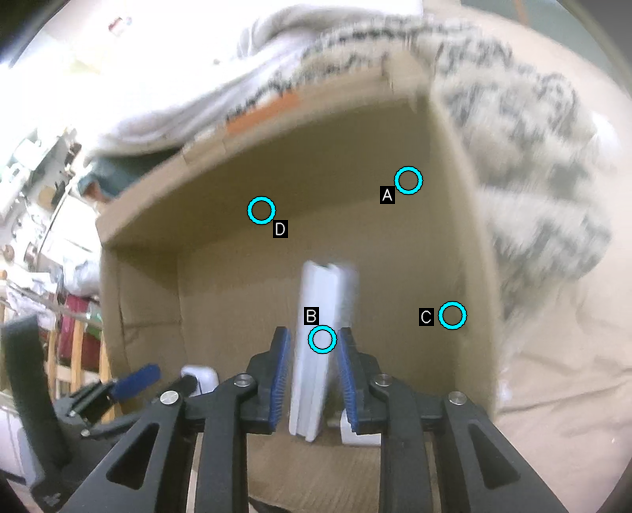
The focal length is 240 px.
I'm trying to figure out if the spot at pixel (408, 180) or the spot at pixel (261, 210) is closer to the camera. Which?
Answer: The spot at pixel (408, 180), by the look of it.
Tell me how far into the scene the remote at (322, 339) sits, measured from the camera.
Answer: 13.9 cm.
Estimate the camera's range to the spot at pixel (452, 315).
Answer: Around 13.1 cm.
